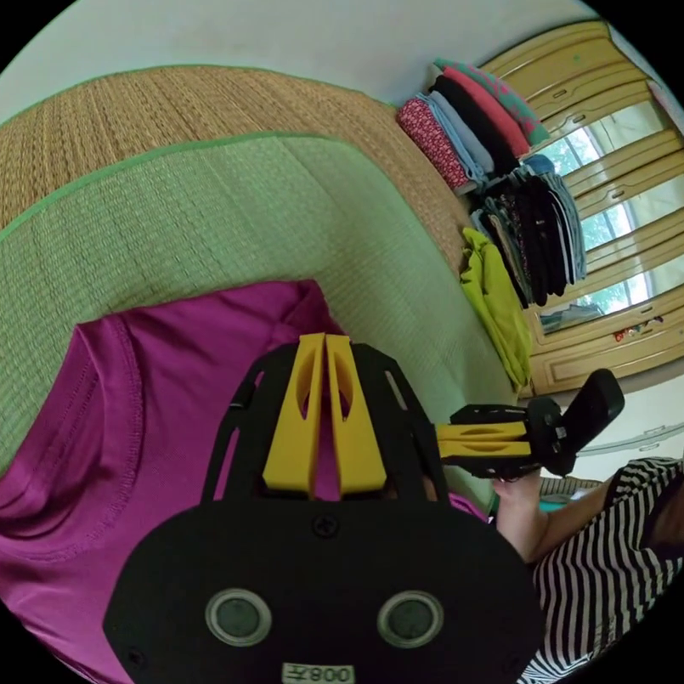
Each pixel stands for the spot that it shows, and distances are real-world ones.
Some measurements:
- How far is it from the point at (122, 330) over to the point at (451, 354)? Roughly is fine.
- 0.42 m.
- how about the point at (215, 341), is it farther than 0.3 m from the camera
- No.
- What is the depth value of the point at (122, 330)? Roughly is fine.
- 0.12 m.
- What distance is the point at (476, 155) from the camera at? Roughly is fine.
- 0.59 m.
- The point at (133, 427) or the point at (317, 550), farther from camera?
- The point at (133, 427).
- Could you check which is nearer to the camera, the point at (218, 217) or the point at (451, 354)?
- The point at (218, 217).
